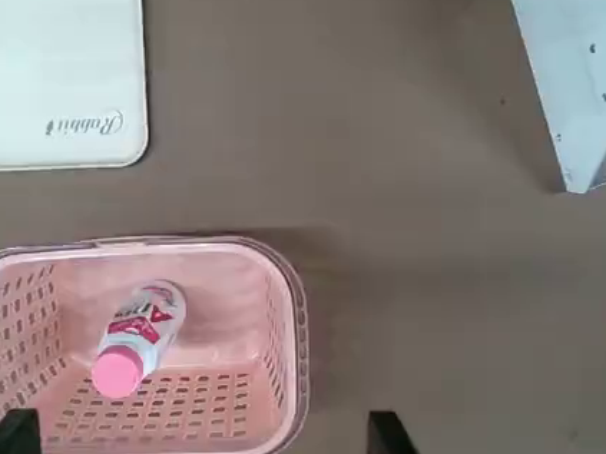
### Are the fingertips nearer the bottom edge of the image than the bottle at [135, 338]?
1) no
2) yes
2

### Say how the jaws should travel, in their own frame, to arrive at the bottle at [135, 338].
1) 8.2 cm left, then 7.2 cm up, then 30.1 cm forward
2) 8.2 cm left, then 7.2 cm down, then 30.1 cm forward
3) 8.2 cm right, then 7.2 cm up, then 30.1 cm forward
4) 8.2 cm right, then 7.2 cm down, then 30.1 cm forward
2

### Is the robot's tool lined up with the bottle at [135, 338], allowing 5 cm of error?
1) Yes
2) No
2

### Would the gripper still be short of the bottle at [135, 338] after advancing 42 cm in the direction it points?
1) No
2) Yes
1

